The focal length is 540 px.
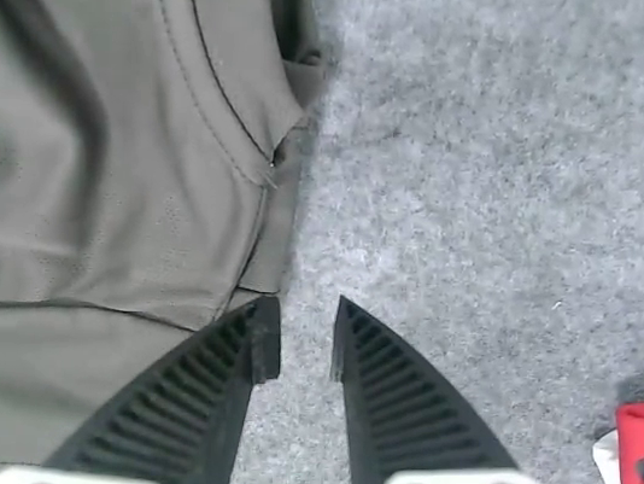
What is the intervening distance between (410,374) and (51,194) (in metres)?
0.127

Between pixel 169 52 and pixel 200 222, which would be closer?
pixel 169 52

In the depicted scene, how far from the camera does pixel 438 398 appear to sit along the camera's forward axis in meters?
0.097

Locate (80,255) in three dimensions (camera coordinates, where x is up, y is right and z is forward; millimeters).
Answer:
(-4, -79, 178)

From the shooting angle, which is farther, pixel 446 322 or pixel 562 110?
pixel 446 322

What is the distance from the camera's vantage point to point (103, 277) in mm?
182

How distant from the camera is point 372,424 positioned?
0.092m

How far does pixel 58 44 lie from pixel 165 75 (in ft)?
0.099

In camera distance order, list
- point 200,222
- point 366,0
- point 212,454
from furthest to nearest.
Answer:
point 200,222 → point 366,0 → point 212,454

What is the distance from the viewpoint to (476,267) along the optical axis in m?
0.181

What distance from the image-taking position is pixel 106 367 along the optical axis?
0.641ft

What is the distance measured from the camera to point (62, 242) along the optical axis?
0.175 metres

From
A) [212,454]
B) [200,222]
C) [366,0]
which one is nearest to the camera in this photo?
[212,454]

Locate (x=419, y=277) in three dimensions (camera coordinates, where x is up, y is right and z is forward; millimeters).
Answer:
(-12, 33, 183)

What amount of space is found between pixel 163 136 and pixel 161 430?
0.101 m

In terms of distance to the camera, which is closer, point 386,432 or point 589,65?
point 386,432

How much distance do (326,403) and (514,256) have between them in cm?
8.6

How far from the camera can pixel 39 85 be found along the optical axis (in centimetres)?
15.2

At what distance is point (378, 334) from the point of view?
0.118 meters

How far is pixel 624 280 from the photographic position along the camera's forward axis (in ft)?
0.602

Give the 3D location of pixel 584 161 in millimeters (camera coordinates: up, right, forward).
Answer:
(25, 81, 169)

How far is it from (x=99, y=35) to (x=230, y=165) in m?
0.051

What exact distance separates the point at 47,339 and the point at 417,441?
152mm
